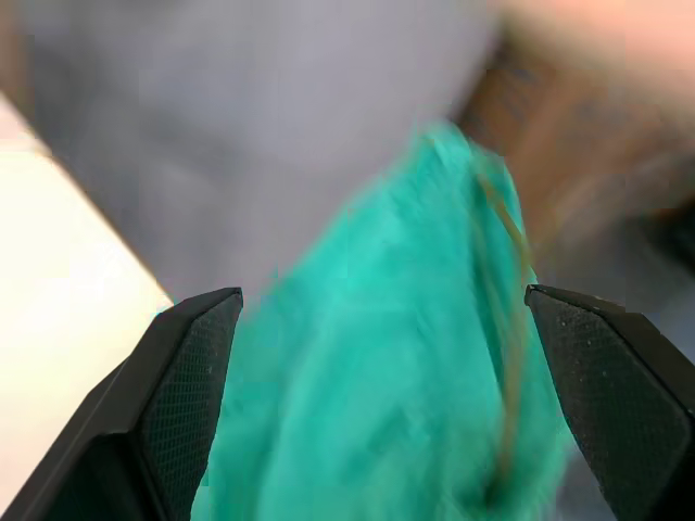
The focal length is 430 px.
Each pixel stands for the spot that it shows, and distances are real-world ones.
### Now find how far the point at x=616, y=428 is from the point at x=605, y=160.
108.0 cm.

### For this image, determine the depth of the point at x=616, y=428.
7.4 cm.

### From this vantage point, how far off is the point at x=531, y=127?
86.0 cm.

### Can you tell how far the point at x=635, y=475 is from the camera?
7.0 cm.

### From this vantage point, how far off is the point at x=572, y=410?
8.8 cm.

